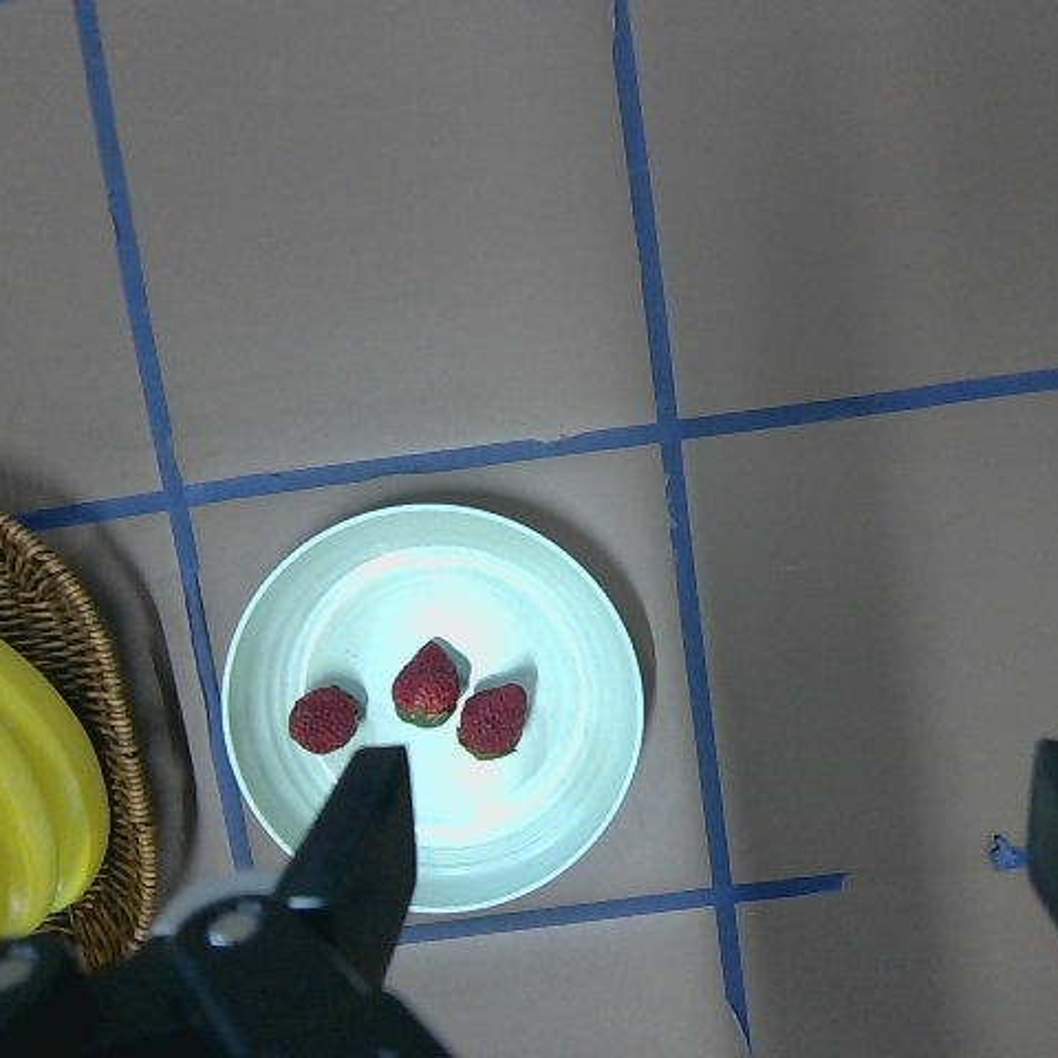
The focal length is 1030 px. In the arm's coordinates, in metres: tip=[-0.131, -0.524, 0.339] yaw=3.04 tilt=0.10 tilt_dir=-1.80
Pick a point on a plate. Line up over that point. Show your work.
Plate: pixel (395, 578)
Spot straight below the gripper: (679, 527)
Gap right in the picture ≈ -0.134 m
Gap up in the picture ≈ -0.022 m
Picture right, in the arm's axes = (cos(yaw), sin(yaw)) = (cos(3.04), sin(3.04)) = (-0.995, 0.101)
Picture up, in the arm's axes = (-sin(yaw), cos(yaw)) = (-0.101, -0.995)
Move = gap right · picture right + gap up · picture up = -0.134 · (-0.995, 0.101) + (-0.022) · (-0.101, -0.995) = (0.136, 0.008) m
New position = tip + move = (-0.131, -0.524) + (0.136, 0.008) = (0.005, -0.516) m
Length of the move = √(0.136² + 0.008²) = 0.136 m
Lined up before moving (within 0.02 m)? 0.136 ≥ 0.02, so no
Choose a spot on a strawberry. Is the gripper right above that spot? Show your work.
Strawberry: pixel (430, 684)
Spot straight below the gripper: (679, 527)
Gap right in the picture ≈ -0.115 m
Gap up in the picture ≈ -0.068 m
Picture right, in the arm's axes = (cos(yaw), sin(yaw)) = (cos(3.04), sin(3.04)) = (-0.995, 0.101)
Picture up, in the arm's axes = (-sin(yaw), cos(yaw)) = (-0.101, -0.995)
Move = gap right · picture right + gap up · picture up = -0.115 · (-0.995, 0.101) + (-0.068) · (-0.101, -0.995) = (0.121, 0.056) m
New position = tip + move = (-0.131, -0.524) + (0.121, 0.056) = (-0.010, -0.468) m
Length of the move = √(0.121² + 0.056²) = 0.133 m
Lined up (within 0.02 m)? 0.133 ≥ 0.02, so no
